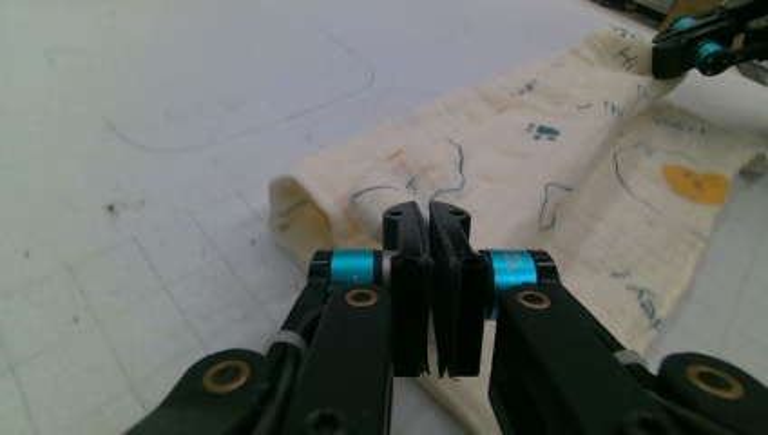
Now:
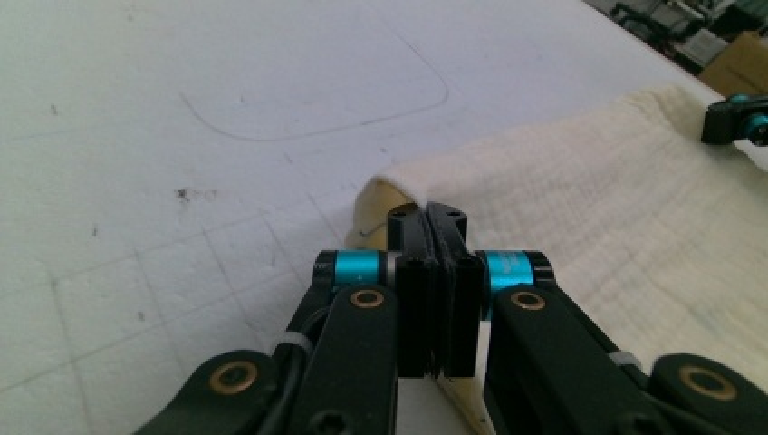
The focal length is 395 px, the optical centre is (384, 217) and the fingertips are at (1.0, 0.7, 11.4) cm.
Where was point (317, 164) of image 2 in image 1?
[243, 161]
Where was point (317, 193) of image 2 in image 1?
[244, 187]
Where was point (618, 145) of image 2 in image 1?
[565, 101]
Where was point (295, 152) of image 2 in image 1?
[221, 154]
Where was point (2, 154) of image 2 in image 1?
out of view
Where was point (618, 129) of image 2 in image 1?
[562, 83]
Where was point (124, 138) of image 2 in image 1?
[50, 168]
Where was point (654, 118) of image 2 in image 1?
[598, 64]
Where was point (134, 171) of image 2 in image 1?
[63, 195]
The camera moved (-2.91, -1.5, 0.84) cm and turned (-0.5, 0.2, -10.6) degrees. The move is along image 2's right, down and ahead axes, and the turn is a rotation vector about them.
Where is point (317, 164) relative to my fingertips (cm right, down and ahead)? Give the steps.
Match in image 1: (243, 161)
Lens distortion: small
Without the rotation = (243, 161) rotated by (0.5, -0.2, 10.6) degrees = (254, 132)
Shift in x = 254 - 317 = -63 px
Pixels from centre = 254 - 384 = -130 px
Depth = (focal length * move right - pixels from centre * move ahead) / shift = (395 * (-2.91) - (-130) * 0.84) / (-63) = (-1149.45 - (-109.2)) / (-63) = -1040.25 / (-63) = 16.5 cm
Right of the camera = (x - centre x) * depth / focal length = (317 - 384) * 16.5 / 395 = -2.8 cm
Down from the camera = (y - centre y) * depth / focal length = (164 - 217) * 16.5 / 395 = -2.2 cm
Offset = (right, down, depth) - fingertips = (-2.8, -2.2, 16.5) - (1.0, 0.7, 11.4) = (-3.8, -2.9, 5.1) cm
Would closing now pinch that exact spot? no
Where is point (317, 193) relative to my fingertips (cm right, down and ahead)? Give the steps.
Match in image 1: (244, 187)
Lens distortion: small
Without the rotation = (244, 187) rotated by (0.5, -0.2, 10.6) degrees = (251, 158)
Shift in x = 251 - 317 = -66 px
Pixels from centre = 251 - 384 = -133 px
Depth = (focal length * move right - pixels from centre * move ahead) / shift = (395 * (-2.91) - (-133) * 0.84) / (-66) = (-1149.45 - (-111.72)) / (-66) = -1037.73 / (-66) = 15.7 cm
Right of the camera = (x - centre x) * depth / focal length = (317 - 384) * 15.7 / 395 = -2.7 cm
Down from the camera = (y - centre y) * depth / focal length = (193 - 217) * 15.7 / 395 = -1.0 cm
Offset = (right, down, depth) - fingertips = (-2.7, -1.0, 15.7) - (1.0, 0.7, 11.4) = (-3.7, -1.7, 4.3) cm
Would closing now pinch that exact spot? no
